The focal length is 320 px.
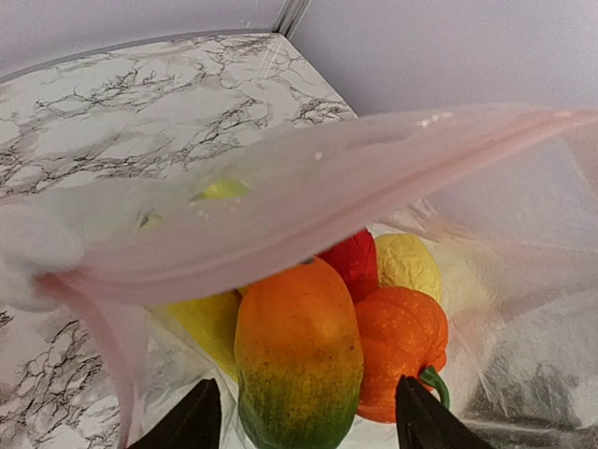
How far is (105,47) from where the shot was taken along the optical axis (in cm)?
36.0

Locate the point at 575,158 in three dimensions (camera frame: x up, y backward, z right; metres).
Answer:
(0.102, -0.324, 0.382)

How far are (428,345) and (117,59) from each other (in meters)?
0.50

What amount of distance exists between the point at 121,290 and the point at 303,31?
1.930ft

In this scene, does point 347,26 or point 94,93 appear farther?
point 347,26

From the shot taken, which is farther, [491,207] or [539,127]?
[491,207]

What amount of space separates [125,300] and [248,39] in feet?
1.61

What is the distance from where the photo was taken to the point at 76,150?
0.918 feet

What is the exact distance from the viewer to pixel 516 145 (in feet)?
1.26

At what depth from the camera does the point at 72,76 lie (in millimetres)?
313

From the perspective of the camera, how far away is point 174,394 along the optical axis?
0.725ft

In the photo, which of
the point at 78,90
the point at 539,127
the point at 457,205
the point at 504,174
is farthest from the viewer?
the point at 457,205

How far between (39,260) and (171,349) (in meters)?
0.15

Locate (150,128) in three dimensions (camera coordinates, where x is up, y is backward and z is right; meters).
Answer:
(0.122, -0.333, -0.183)

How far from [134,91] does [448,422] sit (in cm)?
44.9

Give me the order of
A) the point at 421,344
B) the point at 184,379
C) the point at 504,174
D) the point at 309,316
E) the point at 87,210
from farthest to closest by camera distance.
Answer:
the point at 504,174 → the point at 87,210 → the point at 184,379 → the point at 421,344 → the point at 309,316

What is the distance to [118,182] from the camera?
0.29 metres

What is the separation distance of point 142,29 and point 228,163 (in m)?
0.30

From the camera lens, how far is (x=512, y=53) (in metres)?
0.33

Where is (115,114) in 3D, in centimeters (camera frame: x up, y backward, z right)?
(14.1, -31.9, -23.0)

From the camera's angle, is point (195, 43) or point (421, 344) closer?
point (421, 344)

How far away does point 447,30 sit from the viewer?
1.253 ft

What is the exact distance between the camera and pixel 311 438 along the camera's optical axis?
9.8 cm
